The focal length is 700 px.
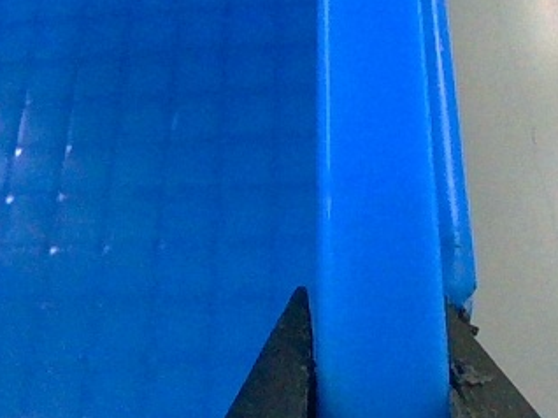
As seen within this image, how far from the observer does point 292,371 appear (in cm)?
8.4

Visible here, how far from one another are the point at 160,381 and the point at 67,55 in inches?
5.66

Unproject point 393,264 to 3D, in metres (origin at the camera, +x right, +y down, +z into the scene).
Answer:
(0.014, 0.007, 0.086)

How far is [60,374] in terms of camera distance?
0.253 m

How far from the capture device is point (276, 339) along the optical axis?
0.089m

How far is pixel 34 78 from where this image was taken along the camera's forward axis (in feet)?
0.980

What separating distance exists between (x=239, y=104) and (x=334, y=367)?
212 millimetres

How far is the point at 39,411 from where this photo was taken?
0.250 m

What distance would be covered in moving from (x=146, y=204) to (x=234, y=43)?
0.077m

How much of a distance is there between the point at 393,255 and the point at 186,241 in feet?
0.609

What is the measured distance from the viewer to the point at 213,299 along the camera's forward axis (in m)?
0.255

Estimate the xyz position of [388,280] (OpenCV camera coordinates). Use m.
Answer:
(0.013, 0.008, 0.085)

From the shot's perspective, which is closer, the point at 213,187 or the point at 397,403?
the point at 397,403

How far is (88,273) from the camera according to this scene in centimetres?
26.6

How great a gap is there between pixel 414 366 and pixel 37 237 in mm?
221

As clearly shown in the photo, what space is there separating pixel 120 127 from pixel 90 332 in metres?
0.082

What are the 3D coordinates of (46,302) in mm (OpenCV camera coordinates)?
(-84, 34, 263)

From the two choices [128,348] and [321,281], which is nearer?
[321,281]

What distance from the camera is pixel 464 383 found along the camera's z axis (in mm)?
85

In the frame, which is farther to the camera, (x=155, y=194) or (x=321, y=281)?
(x=155, y=194)

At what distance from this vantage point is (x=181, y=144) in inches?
11.06
